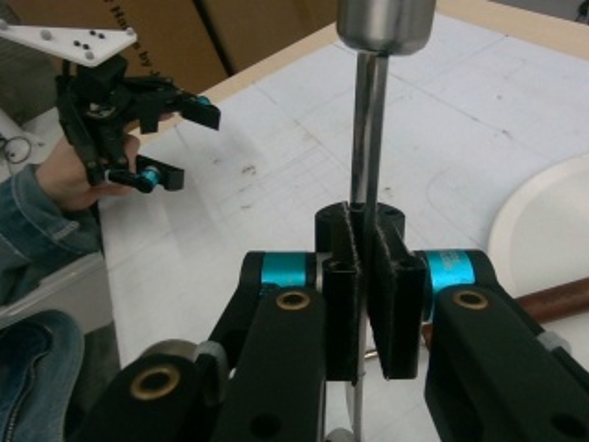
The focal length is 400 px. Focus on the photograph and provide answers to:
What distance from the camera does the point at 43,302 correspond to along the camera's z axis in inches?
61.36

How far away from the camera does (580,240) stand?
247 millimetres

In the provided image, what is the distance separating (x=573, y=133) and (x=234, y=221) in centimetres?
30.4

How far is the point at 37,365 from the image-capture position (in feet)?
1.294

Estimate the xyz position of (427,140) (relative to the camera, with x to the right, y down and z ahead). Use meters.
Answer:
(0.126, -0.075, 0.370)

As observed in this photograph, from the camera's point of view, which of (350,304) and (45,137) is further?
(45,137)

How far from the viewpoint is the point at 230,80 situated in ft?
2.081

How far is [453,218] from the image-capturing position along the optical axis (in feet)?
0.996

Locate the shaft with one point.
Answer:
(367, 139)

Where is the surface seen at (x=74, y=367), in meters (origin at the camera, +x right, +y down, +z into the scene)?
(-0.202, 0.135, 0.379)

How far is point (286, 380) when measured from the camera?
0.169 feet

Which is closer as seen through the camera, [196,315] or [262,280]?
[262,280]

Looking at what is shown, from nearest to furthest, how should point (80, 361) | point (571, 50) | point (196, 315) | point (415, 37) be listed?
1. point (415, 37)
2. point (196, 315)
3. point (80, 361)
4. point (571, 50)

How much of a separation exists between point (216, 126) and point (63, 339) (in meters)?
0.260

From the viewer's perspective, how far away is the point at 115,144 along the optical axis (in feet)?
1.115

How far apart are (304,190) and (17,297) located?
32.0 cm

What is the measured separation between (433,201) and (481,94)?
15.0cm

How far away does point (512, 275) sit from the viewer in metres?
0.246
